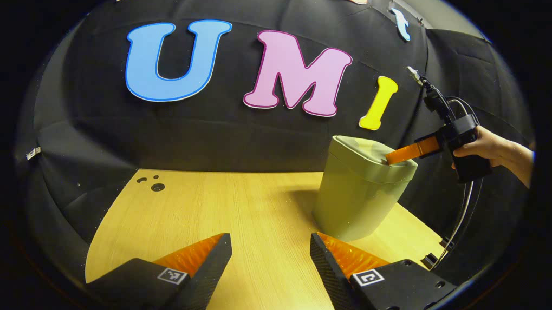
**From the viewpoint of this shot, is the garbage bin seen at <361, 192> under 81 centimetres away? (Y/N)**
Y.

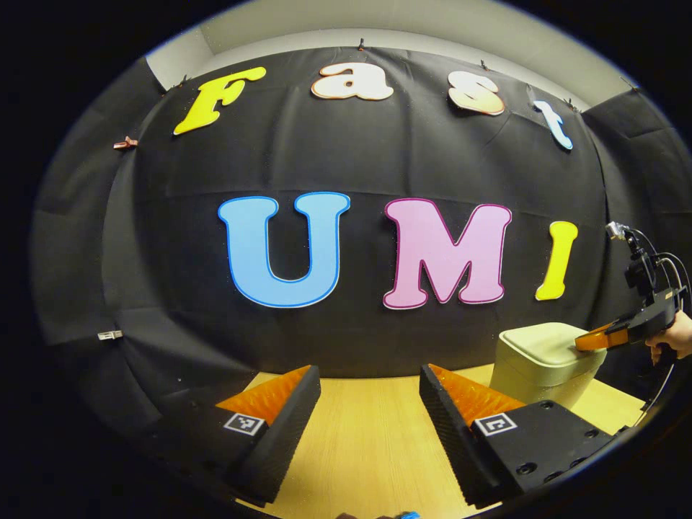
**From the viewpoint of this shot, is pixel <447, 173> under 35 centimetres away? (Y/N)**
N.

